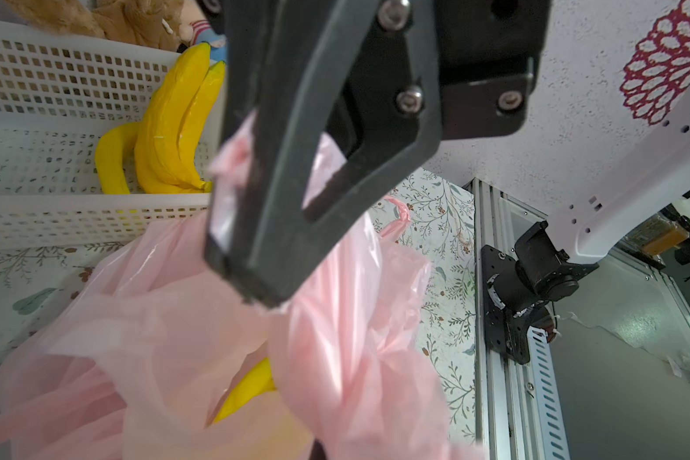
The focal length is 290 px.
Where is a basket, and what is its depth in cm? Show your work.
Location: (44, 90)
Opposite edges: (80, 37), (80, 244)
Apparent span = 244 - 37 = 207 px
Physical span ≈ 24.5 cm
Depth = focal length · physical span / apparent span = 290 · 24.5 / 207 = 34.3 cm
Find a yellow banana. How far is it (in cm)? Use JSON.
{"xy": [115, 149], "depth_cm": 38.4}
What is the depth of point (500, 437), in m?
0.352
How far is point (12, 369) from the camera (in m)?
0.238
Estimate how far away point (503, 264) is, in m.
0.525
